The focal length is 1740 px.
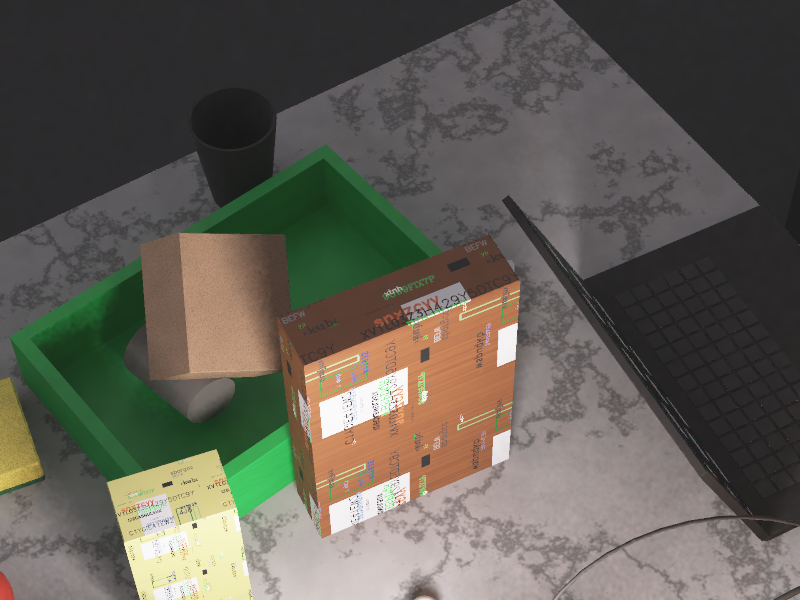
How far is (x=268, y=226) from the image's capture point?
5.861 ft

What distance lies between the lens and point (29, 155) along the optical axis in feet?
9.421

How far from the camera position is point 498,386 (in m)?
1.533

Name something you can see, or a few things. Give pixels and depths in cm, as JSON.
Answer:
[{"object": "box", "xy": [401, 383], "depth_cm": 145.6}]

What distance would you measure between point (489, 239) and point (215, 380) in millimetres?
324

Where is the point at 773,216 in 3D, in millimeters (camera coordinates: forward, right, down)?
(1800, 387, -87)

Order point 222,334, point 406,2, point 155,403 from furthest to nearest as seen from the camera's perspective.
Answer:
1. point 406,2
2. point 155,403
3. point 222,334

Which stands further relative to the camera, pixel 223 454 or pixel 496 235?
pixel 496 235

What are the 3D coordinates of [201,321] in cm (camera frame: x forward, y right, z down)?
(154.1, -17.6, 1.9)

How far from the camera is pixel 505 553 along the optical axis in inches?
62.24

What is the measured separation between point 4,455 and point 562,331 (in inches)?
21.79

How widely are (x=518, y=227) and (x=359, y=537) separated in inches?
15.74

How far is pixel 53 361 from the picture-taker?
5.544 ft

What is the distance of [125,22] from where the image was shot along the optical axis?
120.39 inches

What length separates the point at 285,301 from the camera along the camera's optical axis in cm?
160.1

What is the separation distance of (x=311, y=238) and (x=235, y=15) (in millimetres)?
1350

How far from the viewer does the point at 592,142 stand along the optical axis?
1.882m

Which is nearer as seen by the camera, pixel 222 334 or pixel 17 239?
pixel 222 334
